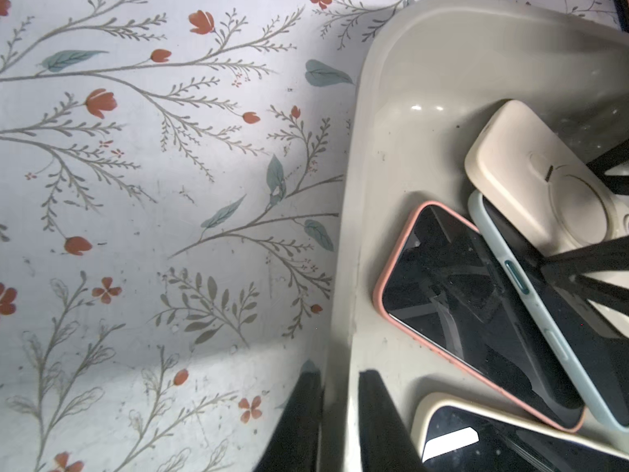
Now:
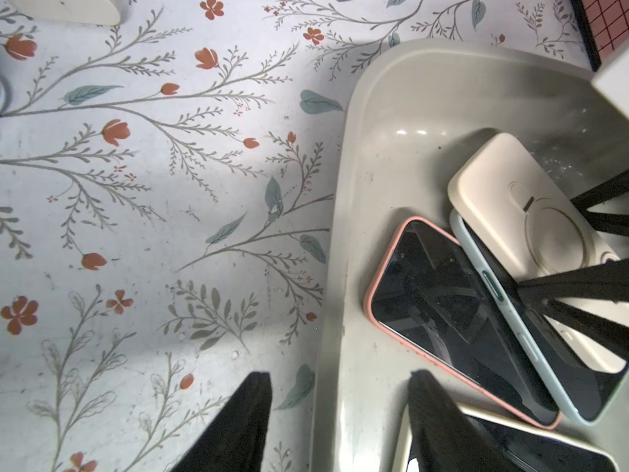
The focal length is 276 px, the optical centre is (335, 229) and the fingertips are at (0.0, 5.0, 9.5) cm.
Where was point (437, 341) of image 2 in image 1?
[453, 337]
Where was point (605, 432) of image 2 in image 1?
out of view
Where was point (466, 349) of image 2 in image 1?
[483, 344]
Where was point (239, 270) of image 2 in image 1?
[238, 257]
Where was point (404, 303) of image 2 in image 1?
[417, 295]
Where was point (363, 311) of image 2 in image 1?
[373, 303]
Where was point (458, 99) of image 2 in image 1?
[479, 69]
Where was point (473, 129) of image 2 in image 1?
[492, 100]
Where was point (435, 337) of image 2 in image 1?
[450, 333]
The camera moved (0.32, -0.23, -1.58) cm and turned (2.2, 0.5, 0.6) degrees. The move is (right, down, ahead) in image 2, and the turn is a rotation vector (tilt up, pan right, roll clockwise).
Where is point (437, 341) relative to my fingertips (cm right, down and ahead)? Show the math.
Match in image 1: (453, 337)
Lens distortion: small
With the camera's turn undone = (453, 337) rotated by (-2.2, -0.5, -0.6) degrees = (453, 348)
Shift in x = 453 − 437 = 16 px
Pixels from centre = 453 − 335 = 118 px
Depth = (focal length × move right − pixels from centre × move ahead) / shift = (276 × 0.32 − 118 × (-1.58)) / 16 = (88.32 − (-186.44)) / 16 = 274.76 / 16 = 17.2 cm
Right of the camera ≈ 6.3 cm
Down from the camera ≈ 6.5 cm
Offset = (right, down, depth) − fingertips = (6.3, 6.5, 17.2) − (0.0, 5.0, 9.5) = (6.3, 1.5, 7.7) cm
If I closed now, would that point be between the fingertips? no
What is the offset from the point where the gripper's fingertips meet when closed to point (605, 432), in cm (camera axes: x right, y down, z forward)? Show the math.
Match in image 1: out of view, so can't triangulate
Depth ≈ 19.1 cm
Right of the camera ≈ 18.8 cm
Down from the camera ≈ 13.2 cm
Offset = (right, down, depth) − fingertips = (18.8, 13.2, 19.1) − (0.0, 5.0, 9.5) = (18.8, 8.2, 9.6) cm
If I closed now, would that point be between the fingertips? no
